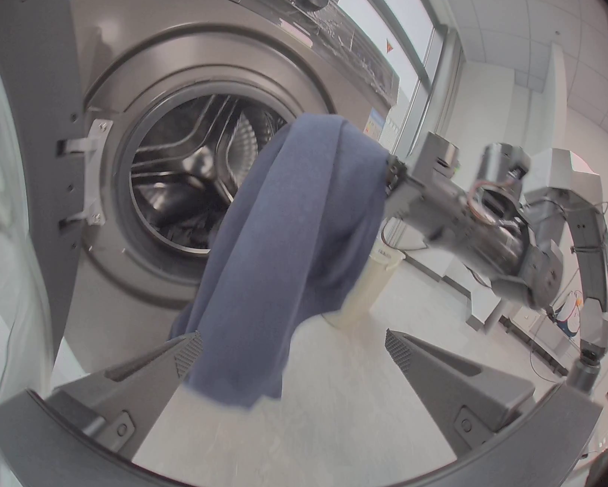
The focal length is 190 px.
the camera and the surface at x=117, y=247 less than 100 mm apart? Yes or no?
no
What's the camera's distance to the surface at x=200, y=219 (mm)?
419 mm
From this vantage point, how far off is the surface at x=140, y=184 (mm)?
390 mm
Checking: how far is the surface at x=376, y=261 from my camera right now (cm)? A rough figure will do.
66 cm
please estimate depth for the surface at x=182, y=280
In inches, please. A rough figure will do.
11 in
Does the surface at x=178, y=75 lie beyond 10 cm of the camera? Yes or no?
yes
